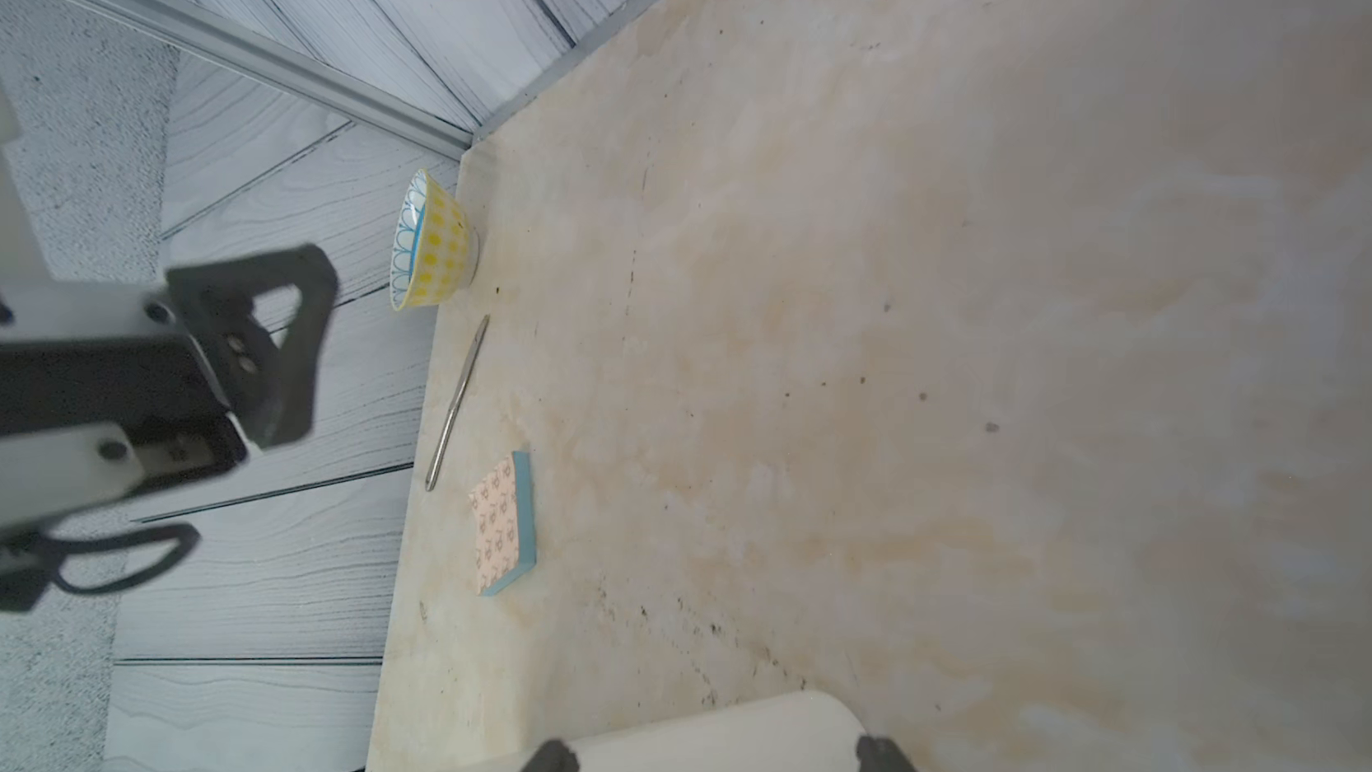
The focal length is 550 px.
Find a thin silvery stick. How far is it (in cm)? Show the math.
Location: (457, 402)
Edges: (427, 490), (485, 315)
Size in pixels = sqrt((485 - 427)^2 + (490 - 315)^2) = 184 px
Physical size ≈ 18.9 cm
Depth = focal length * physical size / size in pixels = 550 * 18.9 / 184 = 56.5 cm
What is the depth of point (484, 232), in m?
0.538
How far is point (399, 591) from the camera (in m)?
0.616
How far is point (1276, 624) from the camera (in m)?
0.113
